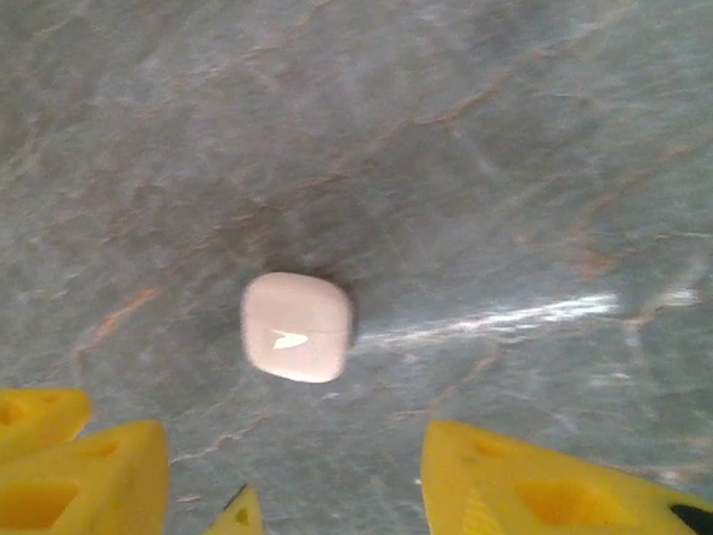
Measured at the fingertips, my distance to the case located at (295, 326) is 12.9 centimeters.
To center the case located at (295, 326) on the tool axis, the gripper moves 0.2 centimeters right and 5.7 centimeters down.
